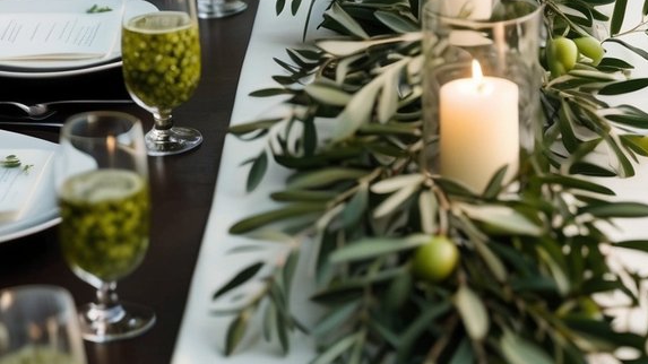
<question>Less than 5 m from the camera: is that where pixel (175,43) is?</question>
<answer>yes</answer>
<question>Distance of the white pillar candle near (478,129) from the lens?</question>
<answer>2.23 m</answer>
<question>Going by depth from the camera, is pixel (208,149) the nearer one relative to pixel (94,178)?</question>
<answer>no</answer>
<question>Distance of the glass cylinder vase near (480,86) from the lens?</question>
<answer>2.24 m</answer>
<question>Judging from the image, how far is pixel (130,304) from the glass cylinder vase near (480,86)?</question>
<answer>0.35 m</answer>
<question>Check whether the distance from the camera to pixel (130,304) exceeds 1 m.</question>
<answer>yes</answer>
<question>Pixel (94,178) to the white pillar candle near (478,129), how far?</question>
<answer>0.31 m</answer>
